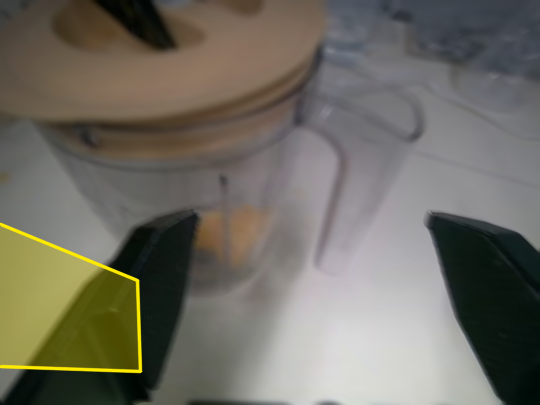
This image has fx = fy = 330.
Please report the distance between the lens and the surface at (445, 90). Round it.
~48 cm
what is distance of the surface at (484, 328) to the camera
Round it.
~7 cm
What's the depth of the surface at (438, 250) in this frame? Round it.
~9 cm
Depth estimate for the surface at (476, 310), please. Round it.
~8 cm
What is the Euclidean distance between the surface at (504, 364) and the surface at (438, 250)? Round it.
~3 cm
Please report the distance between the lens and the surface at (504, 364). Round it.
~7 cm
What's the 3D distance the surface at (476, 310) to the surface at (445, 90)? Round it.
~49 cm
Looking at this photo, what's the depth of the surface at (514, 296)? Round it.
~6 cm
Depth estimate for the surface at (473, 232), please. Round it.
~8 cm
